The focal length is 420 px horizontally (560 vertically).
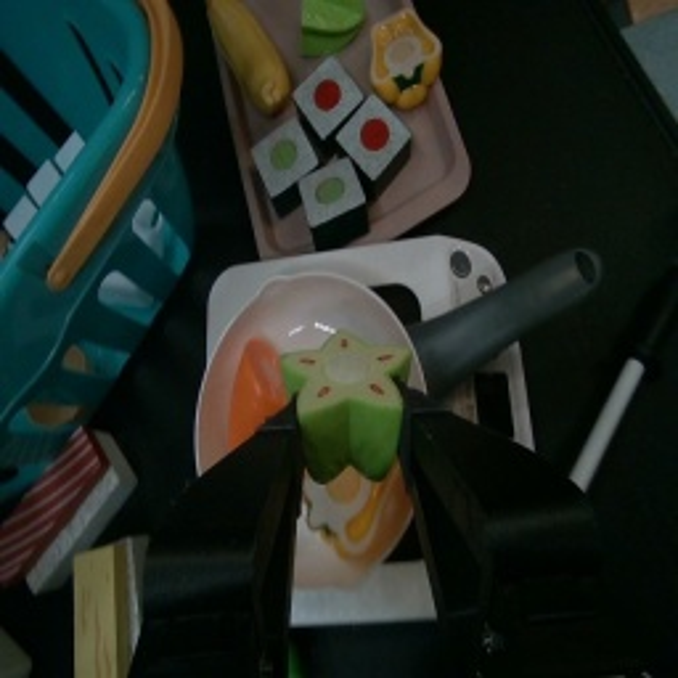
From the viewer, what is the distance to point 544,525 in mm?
72

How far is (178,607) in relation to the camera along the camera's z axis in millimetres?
69

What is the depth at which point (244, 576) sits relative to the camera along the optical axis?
0.07 meters

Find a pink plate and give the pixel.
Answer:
[438,165]

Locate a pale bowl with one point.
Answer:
(274, 313)

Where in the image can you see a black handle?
[520,305]

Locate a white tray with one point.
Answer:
(464, 266)

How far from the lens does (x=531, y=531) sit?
72 millimetres

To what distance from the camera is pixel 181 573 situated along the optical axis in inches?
2.74

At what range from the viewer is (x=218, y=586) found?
69 millimetres

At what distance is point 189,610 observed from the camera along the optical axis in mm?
69

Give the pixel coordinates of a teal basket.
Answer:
[80,199]
